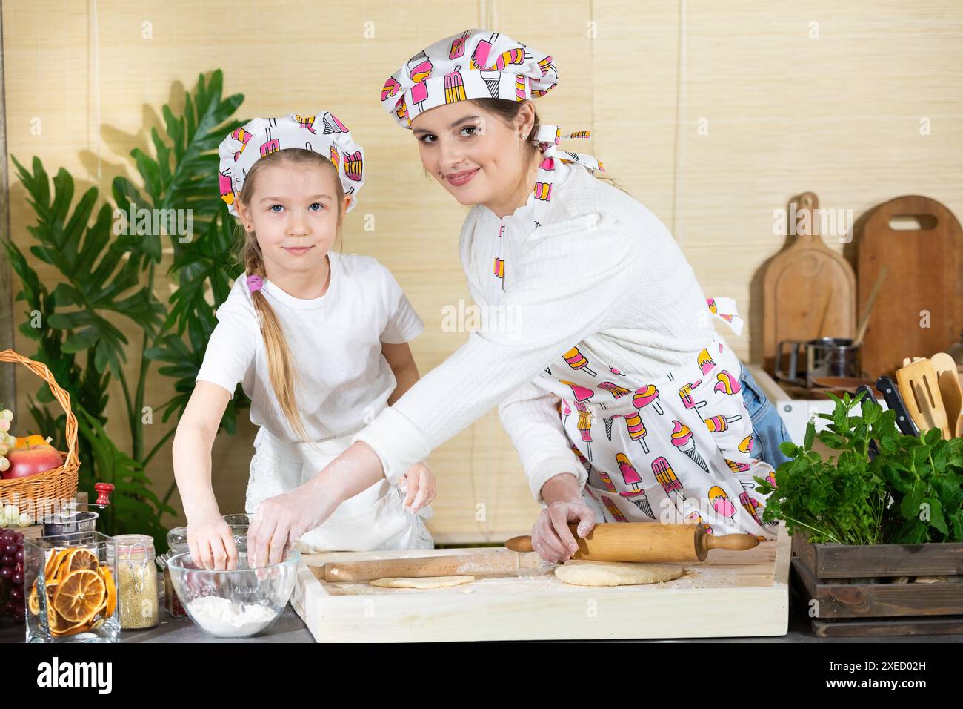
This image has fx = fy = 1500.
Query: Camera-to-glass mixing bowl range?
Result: 2.27 m.
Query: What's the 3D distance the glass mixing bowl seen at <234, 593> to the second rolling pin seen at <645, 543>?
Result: 0.67 m.
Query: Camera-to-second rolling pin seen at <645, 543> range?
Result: 2.45 m.
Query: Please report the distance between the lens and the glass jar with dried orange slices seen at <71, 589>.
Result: 2.24 m.
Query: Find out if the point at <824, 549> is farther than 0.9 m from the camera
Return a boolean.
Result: True
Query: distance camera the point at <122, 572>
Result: 2.34 m.
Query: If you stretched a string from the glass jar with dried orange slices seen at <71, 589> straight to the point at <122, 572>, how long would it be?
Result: 0.11 m.
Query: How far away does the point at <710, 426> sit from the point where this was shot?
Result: 2.83 m.
